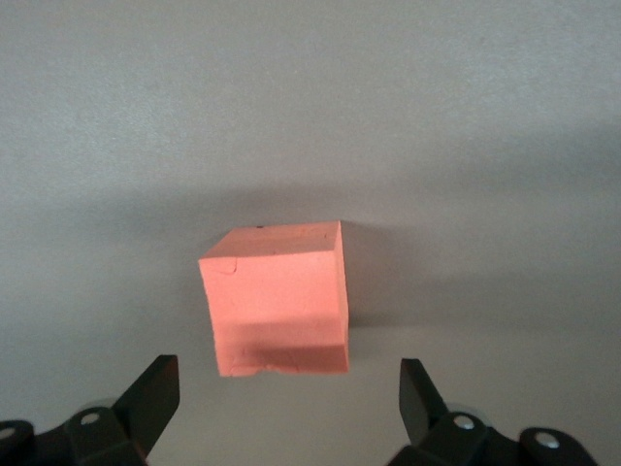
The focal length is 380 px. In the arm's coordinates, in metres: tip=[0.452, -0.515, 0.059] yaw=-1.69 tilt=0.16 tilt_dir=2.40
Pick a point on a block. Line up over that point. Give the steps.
Block: pixel (273, 279)
Spot straight below the gripper: (292, 369)
Offset right in the picture: about -0.006 m
Offset up in the picture: about 0.045 m
Picture right, in the arm's axes = (cos(yaw), sin(yaw)) = (cos(-1.69), sin(-1.69)) = (-0.119, -0.993)
Picture up, in the arm's axes = (-sin(yaw), cos(yaw)) = (0.993, -0.119)
Move = offset right * picture right + offset up * picture up = -0.006 * (-0.119, -0.993) + 0.045 * (0.993, -0.119) = (0.045, 0.001) m
Target = tip + move = (0.452, -0.515) + (0.045, 0.001) = (0.497, -0.514) m
Distance to move = sqrt(0.045^2 + 0.001^2) = 0.045 m
Lined up already (within 0.02 m)? 0.045 >= 0.02, so no
